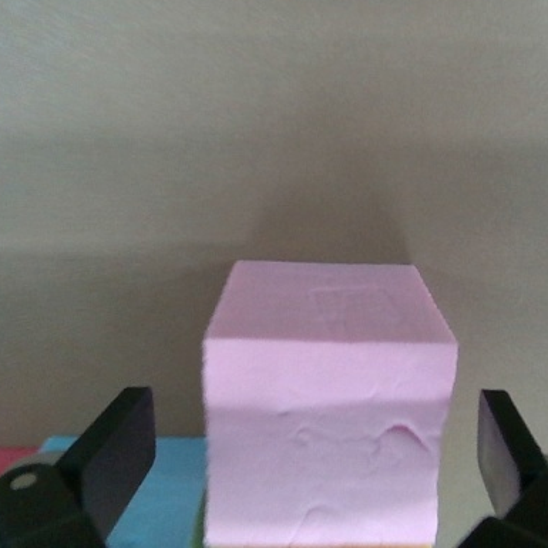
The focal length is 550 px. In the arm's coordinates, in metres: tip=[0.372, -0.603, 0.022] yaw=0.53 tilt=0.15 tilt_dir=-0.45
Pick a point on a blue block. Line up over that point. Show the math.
Blue block: pixel (168, 491)
Spot straight below the gripper: (315, 421)
Offset right in the picture ≈ -0.048 m
Offset up in the picture ≈ -0.028 m
Picture right, in the arm's axes = (cos(yaw), sin(yaw)) = (cos(0.53), sin(0.53)) = (0.863, 0.506)
Picture up, in the arm's axes = (-sin(yaw), cos(yaw)) = (-0.506, 0.863)
Move = offset right × picture right + offset up × picture up = -0.048 × (0.863, 0.506) + (-0.028) × (-0.506, 0.863) = (-0.027, -0.048) m
Target = tip + move = (0.372, -0.603) + (-0.027, -0.048) = (0.345, -0.651) m
Length of the move = √((-0.027)² + (-0.048)²) = 0.055 m
Lined up already (within 0.02 m)? 0.055 ≥ 0.02, so no
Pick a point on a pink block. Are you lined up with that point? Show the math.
Pink block: pixel (325, 412)
Spot straight below the gripper: (315, 421)
Offset right in the picture ≈ 0.002 m
Offset up in the picture ≈ 0.025 m
Picture right, in the arm's axes = (cos(yaw), sin(yaw)) = (cos(0.53), sin(0.53)) = (0.863, 0.506)
Picture up, in the arm's axes = (-sin(yaw), cos(yaw)) = (-0.506, 0.863)
Move = offset right × picture right + offset up × picture up = 0.002 × (0.863, 0.506) + 0.025 × (-0.506, 0.863) = (-0.011, 0.023) m
Target = tip + move = (0.372, -0.603) + (-0.011, 0.023) = (0.361, -0.580) m
Length of the move = √((-0.011)² + 0.023²) = 0.025 m
Lined up (within 0.02 m)? 0.025 ≥ 0.02, so no
